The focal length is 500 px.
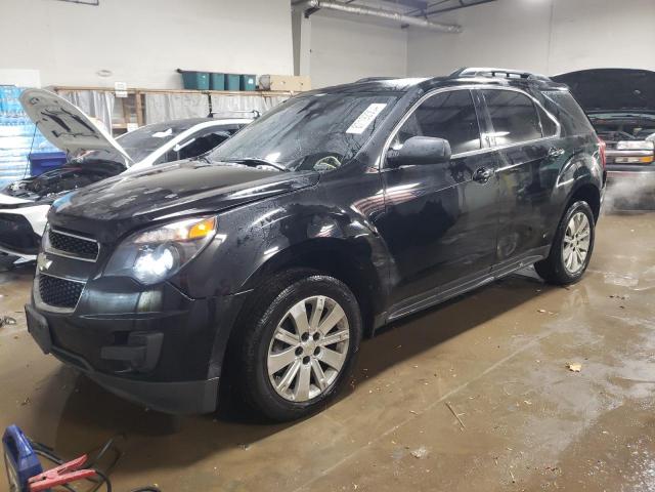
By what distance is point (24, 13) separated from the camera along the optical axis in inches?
311

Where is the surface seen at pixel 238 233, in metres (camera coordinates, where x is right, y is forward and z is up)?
(-0.36, 2.05, 0.05)

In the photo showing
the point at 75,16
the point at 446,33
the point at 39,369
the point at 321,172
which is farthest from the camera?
the point at 446,33

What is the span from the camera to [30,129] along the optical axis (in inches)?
297

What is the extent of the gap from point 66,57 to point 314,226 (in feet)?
26.5

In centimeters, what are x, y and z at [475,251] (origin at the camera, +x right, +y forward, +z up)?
(91, 309, -3)

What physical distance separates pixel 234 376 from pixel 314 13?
46.7ft

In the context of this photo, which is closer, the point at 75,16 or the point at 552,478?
the point at 552,478

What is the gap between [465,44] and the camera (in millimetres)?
15859

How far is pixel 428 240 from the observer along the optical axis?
109 inches

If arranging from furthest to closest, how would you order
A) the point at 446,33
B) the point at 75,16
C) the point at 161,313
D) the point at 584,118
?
the point at 446,33, the point at 75,16, the point at 584,118, the point at 161,313

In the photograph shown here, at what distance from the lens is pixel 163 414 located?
8.20 ft

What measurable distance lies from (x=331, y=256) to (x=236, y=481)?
105 cm

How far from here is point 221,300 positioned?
199 centimetres

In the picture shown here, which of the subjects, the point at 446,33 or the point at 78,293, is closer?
the point at 78,293

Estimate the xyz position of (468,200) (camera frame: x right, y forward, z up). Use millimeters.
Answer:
(826, 2961, 267)

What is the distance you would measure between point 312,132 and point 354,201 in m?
0.66

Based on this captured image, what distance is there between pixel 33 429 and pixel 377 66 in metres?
16.0

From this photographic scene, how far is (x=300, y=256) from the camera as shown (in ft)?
7.44

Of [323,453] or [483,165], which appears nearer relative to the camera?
[323,453]

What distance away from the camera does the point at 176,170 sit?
9.16 feet

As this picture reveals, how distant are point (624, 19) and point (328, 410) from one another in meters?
13.6

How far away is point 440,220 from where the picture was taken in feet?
9.23
